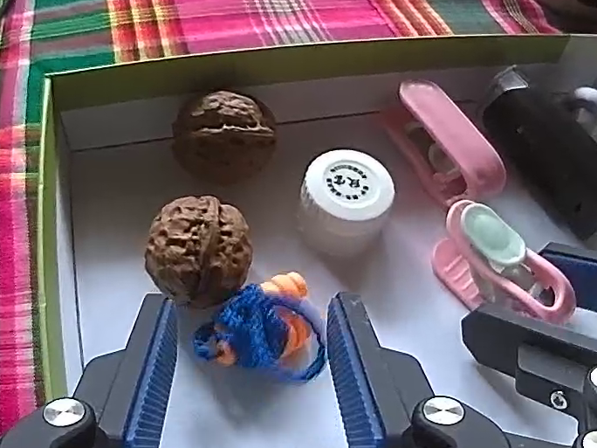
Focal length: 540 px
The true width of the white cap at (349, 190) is 2.6 cm.
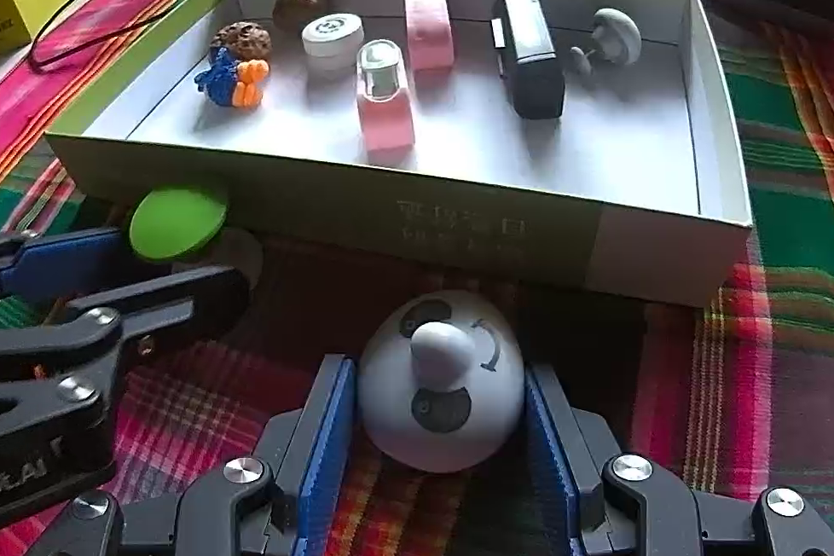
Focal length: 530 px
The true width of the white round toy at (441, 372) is 3.7 cm.
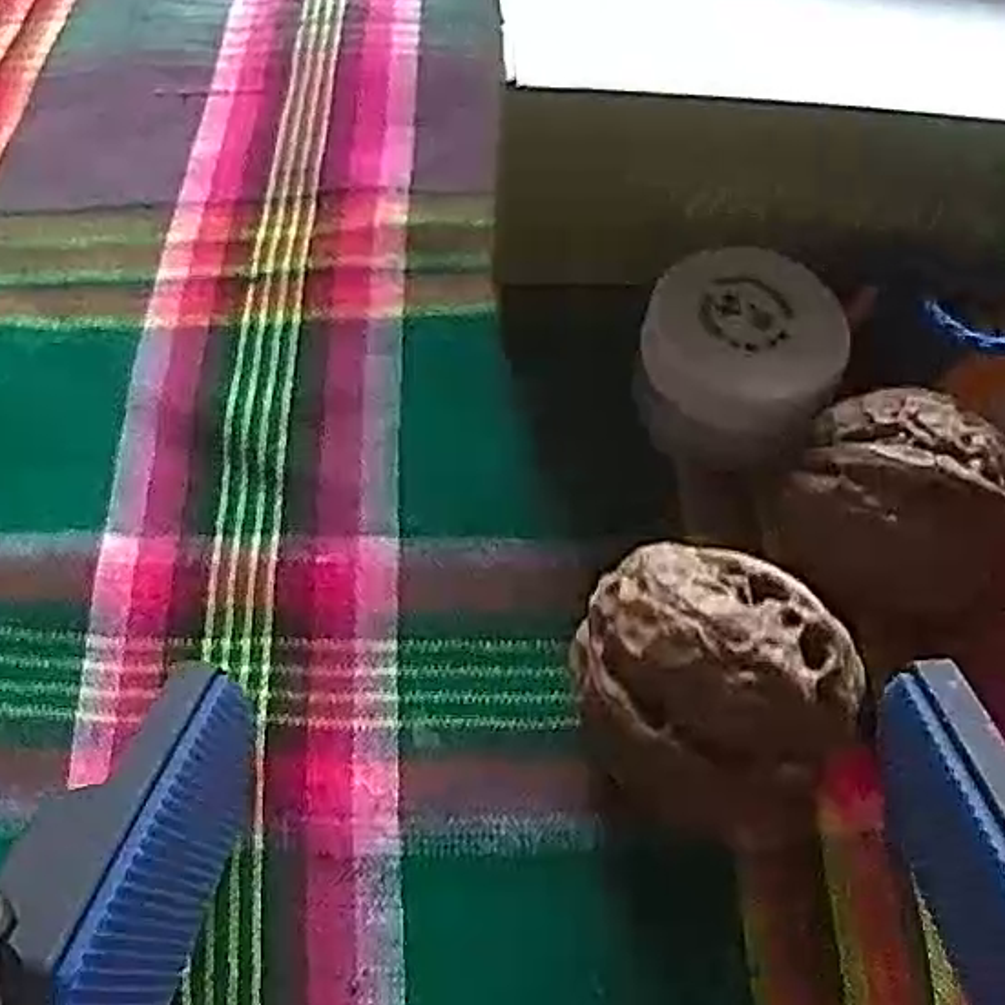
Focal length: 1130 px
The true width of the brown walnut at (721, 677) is 2.9 cm.
